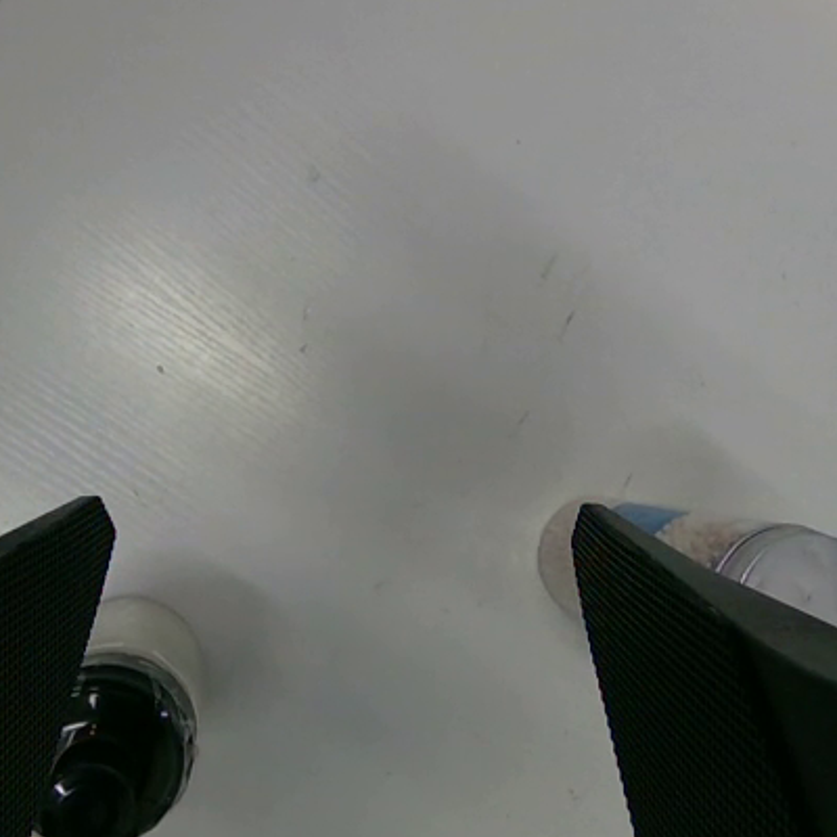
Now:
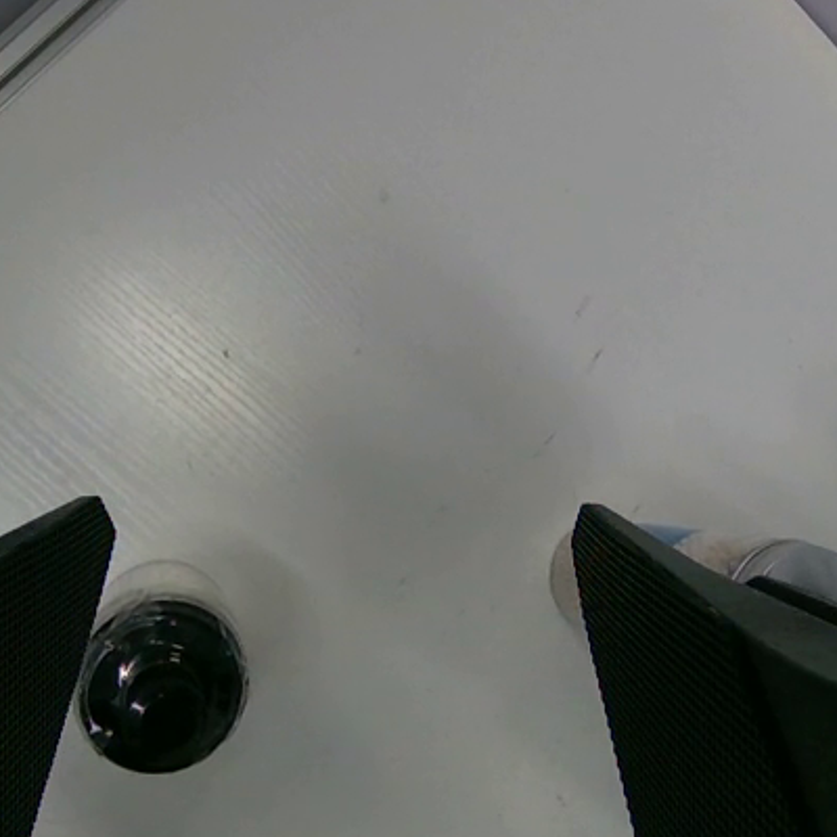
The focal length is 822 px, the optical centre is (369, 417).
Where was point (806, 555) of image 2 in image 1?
[797, 545]
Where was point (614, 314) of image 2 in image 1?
[583, 272]
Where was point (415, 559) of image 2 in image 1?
[389, 563]
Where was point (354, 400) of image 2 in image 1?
[305, 401]
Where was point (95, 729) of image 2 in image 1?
hidden
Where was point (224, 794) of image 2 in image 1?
[212, 827]
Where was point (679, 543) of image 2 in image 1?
[661, 530]
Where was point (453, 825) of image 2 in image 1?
[457, 833]
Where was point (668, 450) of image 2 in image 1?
[657, 414]
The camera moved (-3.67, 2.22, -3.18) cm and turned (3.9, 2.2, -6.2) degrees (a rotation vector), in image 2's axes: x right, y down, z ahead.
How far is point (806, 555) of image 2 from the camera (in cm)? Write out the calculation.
Match in image 1: (797, 545)
Lens distortion: small
Corrected for the turn = (797, 545) rotated by (-3.9, -2.2, 6.2) degrees = (745, 644)
Disparity in y = 644 - 555 = 89 px
Pixels from centre = 644 - 417 = 227 px
Depth = (focal length * move down - pixels from centre * move ahead) / disparity = (822 * 2.22 - 227 * (-3.18)) / 89 = (1824.84 - (-721.86)) / 89 = 2546.7 / 89 = 28.6 cm
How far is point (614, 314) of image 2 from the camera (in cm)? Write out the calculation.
Match in image 1: (583, 272)
Lens distortion: small
Corrected for the turn = (583, 272) rotated by (-3.9, -2.2, 6.2) degrees = (559, 352)
Disparity in x = 559 - 614 = -55 px
Pixels from centre = 559 - 369 = 190 px
Depth = (focal length * move right - pixels from centre * move ahead) / disparity = (822 * (-3.67) - 190 * (-3.18)) / (-55) = (-3016.74 - (-604.2)) / (-55) = -2412.54 / (-55) = 43.9 cm
